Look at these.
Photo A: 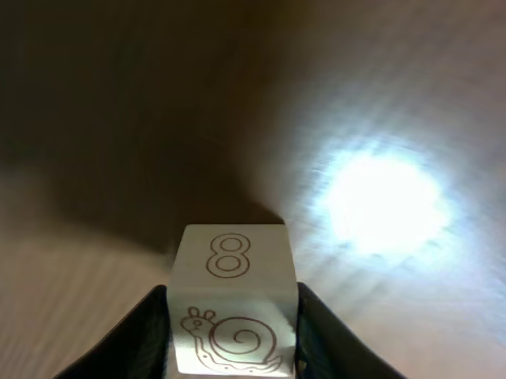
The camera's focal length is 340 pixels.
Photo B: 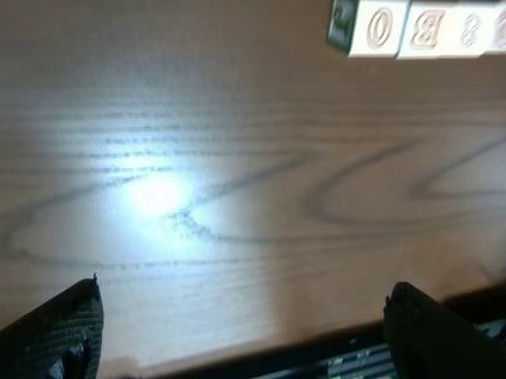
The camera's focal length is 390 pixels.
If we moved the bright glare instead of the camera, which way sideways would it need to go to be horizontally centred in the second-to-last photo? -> Left
